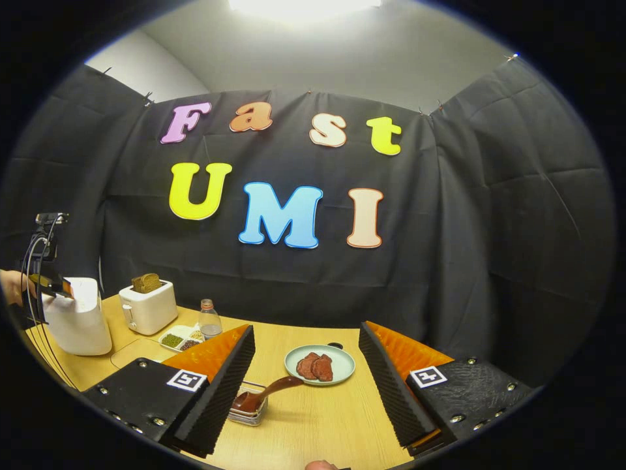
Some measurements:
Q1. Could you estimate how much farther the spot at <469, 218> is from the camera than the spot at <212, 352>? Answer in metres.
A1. approximately 0.643 meters

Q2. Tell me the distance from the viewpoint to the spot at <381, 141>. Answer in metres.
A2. approximately 0.949 meters

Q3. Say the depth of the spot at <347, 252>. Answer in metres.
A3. approximately 0.893 meters

